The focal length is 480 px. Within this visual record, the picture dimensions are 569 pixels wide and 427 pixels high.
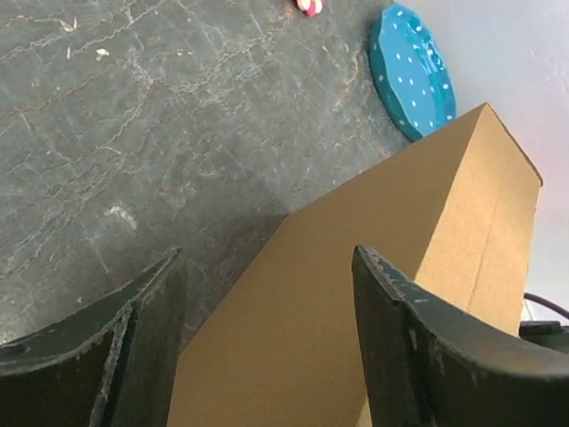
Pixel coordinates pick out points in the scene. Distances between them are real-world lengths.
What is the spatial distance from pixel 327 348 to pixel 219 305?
161 millimetres

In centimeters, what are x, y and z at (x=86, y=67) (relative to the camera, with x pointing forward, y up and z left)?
(29.1, 9.0, 12.2)

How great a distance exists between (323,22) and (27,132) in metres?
0.35

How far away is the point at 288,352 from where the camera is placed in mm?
196

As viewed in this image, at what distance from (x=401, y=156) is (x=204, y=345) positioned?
0.16m

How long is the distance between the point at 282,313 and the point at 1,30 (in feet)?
0.71

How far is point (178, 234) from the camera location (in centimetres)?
31.7

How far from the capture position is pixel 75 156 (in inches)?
10.79

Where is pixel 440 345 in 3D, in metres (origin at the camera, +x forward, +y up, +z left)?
(0.076, -0.020, -0.024)

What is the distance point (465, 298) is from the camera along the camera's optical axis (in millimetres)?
186

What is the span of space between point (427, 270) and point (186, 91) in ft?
0.78

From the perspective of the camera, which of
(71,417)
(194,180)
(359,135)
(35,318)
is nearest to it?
(71,417)

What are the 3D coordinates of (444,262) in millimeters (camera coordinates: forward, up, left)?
(186, -19, -61)

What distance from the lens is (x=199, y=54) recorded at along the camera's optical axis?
365 millimetres

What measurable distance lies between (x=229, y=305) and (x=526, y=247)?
17.4 cm

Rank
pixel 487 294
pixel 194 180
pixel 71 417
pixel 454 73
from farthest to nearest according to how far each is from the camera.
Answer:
pixel 454 73 → pixel 194 180 → pixel 487 294 → pixel 71 417

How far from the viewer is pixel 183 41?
0.35 meters

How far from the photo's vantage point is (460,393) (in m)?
0.06

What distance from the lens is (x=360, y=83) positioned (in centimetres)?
54.5

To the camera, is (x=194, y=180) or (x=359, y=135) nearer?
(x=194, y=180)

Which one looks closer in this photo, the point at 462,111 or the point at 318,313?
the point at 318,313

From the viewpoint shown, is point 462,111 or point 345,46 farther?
point 462,111

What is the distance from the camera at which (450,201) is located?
0.21 meters
